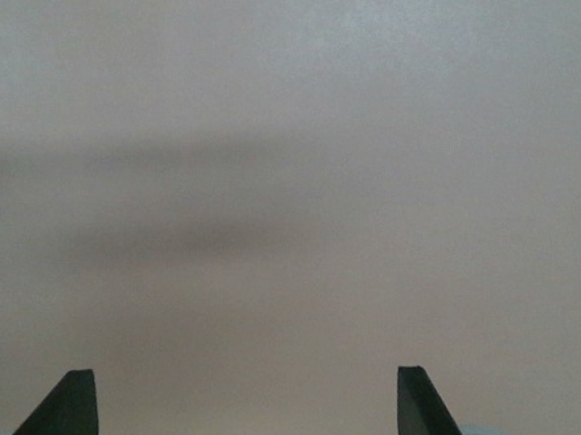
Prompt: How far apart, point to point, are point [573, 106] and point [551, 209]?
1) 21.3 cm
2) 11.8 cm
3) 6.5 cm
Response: 2) 11.8 cm

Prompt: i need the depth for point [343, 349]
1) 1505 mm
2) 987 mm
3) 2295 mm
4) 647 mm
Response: 4) 647 mm

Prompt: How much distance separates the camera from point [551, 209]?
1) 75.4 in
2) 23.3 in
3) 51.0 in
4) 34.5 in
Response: 2) 23.3 in

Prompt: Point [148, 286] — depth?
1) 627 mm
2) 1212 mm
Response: 1) 627 mm

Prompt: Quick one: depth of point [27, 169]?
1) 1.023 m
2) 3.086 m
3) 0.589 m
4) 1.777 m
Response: 3) 0.589 m

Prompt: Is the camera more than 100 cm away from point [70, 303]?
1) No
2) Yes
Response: 1) No

